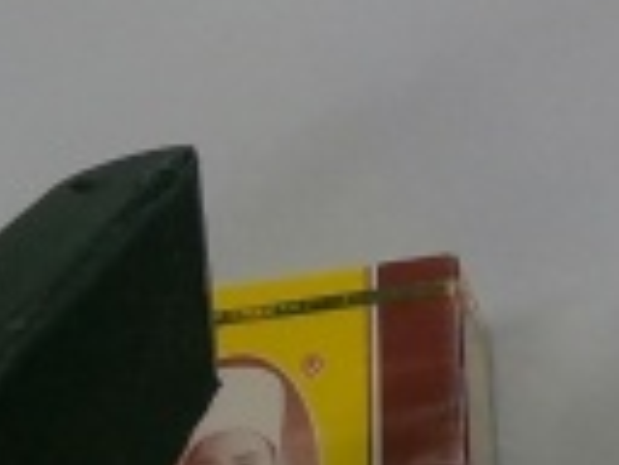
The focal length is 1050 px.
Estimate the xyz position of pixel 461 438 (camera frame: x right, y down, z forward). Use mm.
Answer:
(18, 24, 125)

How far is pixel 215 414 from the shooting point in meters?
0.137

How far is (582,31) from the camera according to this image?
0.578 feet

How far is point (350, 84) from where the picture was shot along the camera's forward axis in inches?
7.32

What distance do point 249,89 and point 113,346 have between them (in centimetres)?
11.5

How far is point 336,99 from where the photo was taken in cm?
18.6

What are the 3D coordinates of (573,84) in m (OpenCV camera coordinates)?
(0.044, -0.025, 0.171)

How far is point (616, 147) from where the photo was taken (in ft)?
0.535

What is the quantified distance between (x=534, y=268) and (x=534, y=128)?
0.026 m

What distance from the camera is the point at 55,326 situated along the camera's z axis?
0.075 meters

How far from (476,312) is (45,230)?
3.05 inches

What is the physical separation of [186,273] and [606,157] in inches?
3.56

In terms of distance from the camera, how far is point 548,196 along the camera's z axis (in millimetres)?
163

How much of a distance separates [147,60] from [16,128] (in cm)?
2.6

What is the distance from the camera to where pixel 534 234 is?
161 millimetres

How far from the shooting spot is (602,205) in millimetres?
159

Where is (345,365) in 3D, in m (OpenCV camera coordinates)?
(0.005, 0.016, 0.134)
